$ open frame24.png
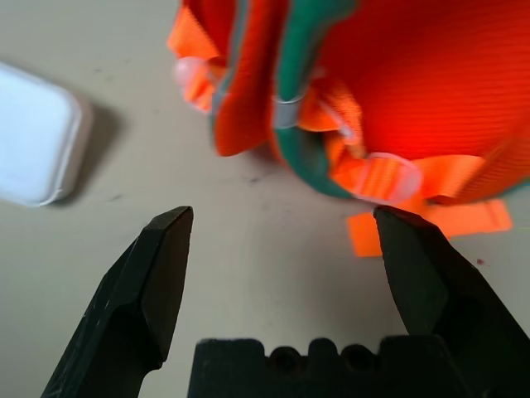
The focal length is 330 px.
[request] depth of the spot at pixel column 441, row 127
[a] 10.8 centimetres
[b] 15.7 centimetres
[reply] b
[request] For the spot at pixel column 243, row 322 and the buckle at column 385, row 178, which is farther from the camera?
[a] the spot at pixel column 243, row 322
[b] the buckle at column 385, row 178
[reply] a
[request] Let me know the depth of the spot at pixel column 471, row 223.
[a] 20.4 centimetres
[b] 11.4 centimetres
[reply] a
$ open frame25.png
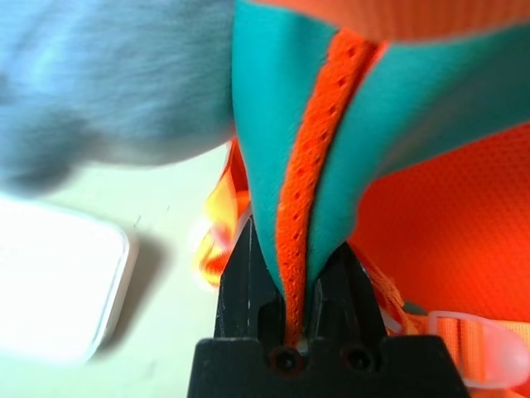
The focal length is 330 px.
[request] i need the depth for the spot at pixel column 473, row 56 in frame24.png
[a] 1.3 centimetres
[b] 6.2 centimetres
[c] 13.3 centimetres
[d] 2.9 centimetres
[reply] c
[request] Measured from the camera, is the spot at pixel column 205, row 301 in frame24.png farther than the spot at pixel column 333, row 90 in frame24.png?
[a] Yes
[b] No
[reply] a
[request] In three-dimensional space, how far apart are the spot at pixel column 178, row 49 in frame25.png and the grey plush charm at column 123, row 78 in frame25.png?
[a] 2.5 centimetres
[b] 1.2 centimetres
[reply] b
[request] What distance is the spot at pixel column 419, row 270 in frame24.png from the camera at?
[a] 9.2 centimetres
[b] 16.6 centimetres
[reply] a
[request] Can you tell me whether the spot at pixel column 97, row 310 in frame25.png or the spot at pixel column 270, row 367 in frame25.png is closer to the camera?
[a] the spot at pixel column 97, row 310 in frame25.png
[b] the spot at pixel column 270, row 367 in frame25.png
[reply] b
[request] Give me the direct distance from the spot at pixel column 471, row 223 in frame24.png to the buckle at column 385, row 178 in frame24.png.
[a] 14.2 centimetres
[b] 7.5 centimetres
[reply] b
